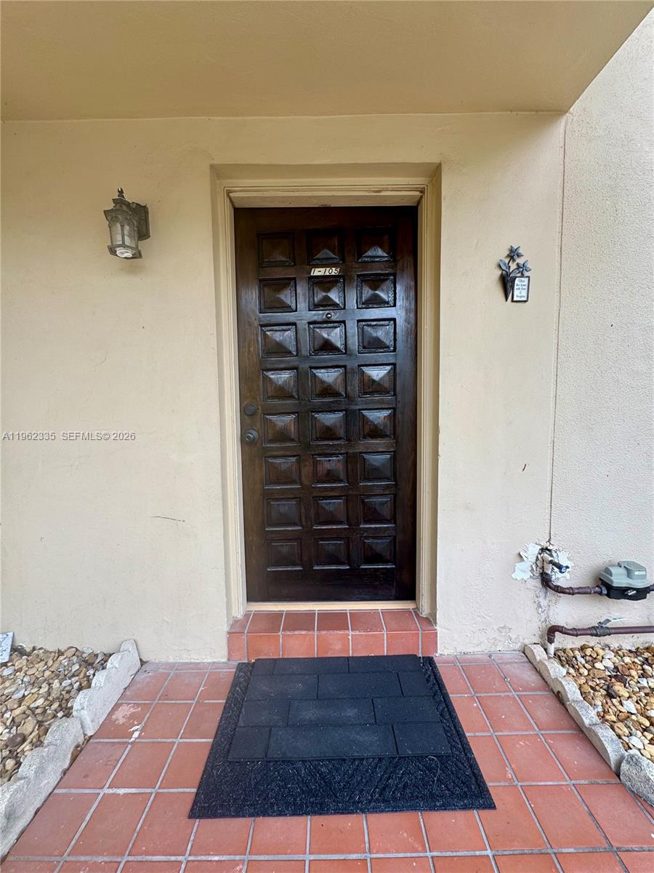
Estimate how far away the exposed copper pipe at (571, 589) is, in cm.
161.1
